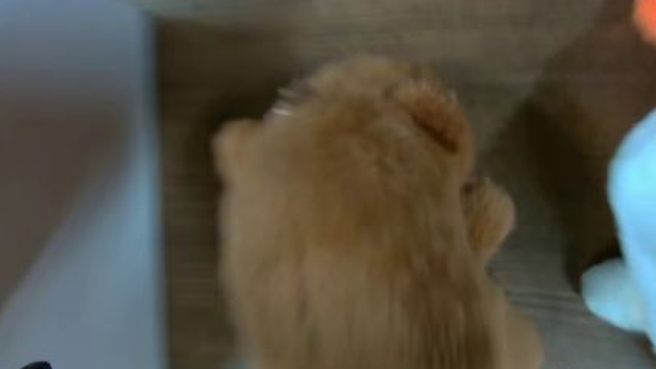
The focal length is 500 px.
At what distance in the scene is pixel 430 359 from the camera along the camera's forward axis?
104 mm

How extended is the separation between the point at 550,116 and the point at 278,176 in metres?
0.101

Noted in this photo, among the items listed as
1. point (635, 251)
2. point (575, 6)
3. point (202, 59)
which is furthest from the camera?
point (202, 59)

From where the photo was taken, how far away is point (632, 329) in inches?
6.62

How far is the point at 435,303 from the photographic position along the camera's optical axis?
105 mm

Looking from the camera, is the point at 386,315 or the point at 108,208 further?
the point at 108,208

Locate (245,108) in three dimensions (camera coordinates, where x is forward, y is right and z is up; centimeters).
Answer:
(18.6, -3.1, 2.8)

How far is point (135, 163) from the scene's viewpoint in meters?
0.190

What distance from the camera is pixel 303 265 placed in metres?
0.109

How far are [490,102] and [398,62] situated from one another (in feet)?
0.111

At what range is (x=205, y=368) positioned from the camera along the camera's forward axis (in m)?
0.199

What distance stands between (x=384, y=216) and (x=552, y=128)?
8.8cm

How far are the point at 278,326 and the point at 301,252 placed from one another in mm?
17

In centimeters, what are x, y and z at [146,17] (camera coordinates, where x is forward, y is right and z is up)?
(19.0, -6.9, 6.4)

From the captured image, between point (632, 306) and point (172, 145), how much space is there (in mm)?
165

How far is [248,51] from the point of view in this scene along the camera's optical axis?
0.184 m

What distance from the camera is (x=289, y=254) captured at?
110 mm

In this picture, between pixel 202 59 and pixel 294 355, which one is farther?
pixel 202 59

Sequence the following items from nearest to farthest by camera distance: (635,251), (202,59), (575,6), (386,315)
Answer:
(386,315) < (635,251) < (575,6) < (202,59)

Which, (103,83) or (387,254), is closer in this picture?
(387,254)

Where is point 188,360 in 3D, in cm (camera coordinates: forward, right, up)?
(20.0, -5.8, -7.3)

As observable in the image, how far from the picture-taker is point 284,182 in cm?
11.6

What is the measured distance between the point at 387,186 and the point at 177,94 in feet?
0.363
